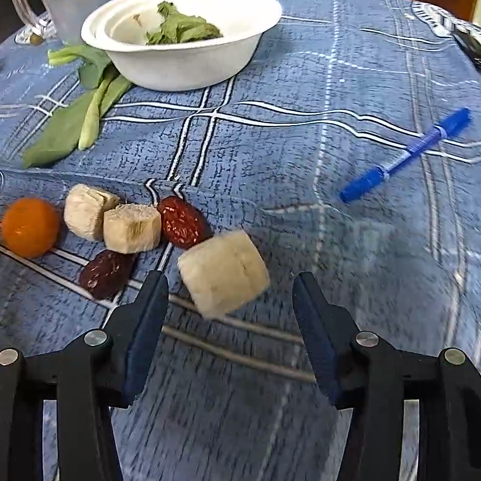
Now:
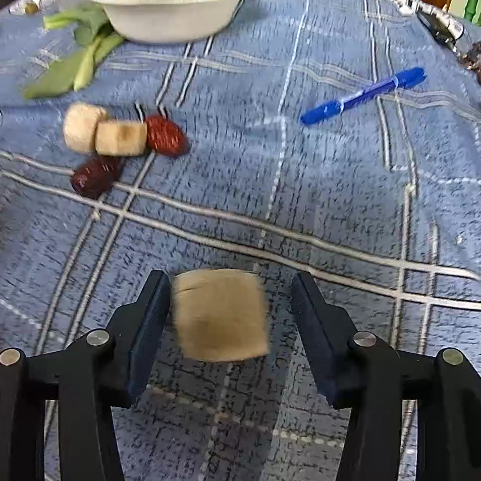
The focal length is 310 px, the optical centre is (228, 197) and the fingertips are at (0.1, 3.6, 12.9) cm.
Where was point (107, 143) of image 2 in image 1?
[115, 241]
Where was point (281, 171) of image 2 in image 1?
[318, 267]
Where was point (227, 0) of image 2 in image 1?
[246, 39]
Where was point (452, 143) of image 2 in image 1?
out of view
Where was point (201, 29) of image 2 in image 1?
[219, 73]
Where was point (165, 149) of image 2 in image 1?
[184, 243]
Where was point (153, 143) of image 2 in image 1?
[169, 236]
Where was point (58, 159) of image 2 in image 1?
[66, 240]
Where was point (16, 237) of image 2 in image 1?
[29, 333]
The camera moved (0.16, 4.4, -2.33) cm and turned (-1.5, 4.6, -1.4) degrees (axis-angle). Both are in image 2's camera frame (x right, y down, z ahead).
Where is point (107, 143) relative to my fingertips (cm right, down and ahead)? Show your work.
Same point in image 1: (115, 241)
Lens distortion: small
With the camera's turn undone = (115, 241) rotated by (1.5, -4.6, 1.4) degrees = (85, 231)
Disparity in y = 231 - 143 = 88 px
Pixels from centre = 231 - 197 = 34 px
Depth = (focal length * move down - pixels from centre * move ahead) / disparity = (310 * 4.4 - 34 * (-2.33)) / 88 = (1364 - (-79.22)) / 88 = 1443.22 / 88 = 16.4 cm
Right of the camera: about -6.9 cm
Down from the camera: about -3.1 cm
Offset = (right, down, depth) - fingertips = (-6.9, -3.1, 16.4) - (0.1, 3.6, 12.9) = (-7.0, -6.7, 3.5) cm
Between the fingers? no
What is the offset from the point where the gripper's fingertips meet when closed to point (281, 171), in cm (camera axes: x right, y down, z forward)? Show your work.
Same point in image 1: (318, 267)
Lens distortion: small
With the camera's turn undone = (318, 267) rotated by (1.5, -4.6, 1.4) degrees = (290, 259)
Disparity in y = 259 - 171 = 88 px
Pixels from centre = 259 - 197 = 62 px
Depth = (focal length * move down - pixels from centre * move ahead) / disparity = (310 * 4.4 - 62 * (-2.33)) / 88 = (1364 - (-144.46)) / 88 = 1508.46 / 88 = 17.1 cm
Right of the camera = (x - centre x) * depth / focal length = (281 - 228) * 17.1 / 310 = 2.9 cm
Down from the camera = (y - centre y) * depth / focal length = (171 - 197) * 17.1 / 310 = -1.4 cm
Offset = (right, down, depth) - fingertips = (2.9, -1.4, 17.1) - (0.1, 3.6, 12.9) = (2.8, -5.0, 4.2) cm
Between the fingers? no
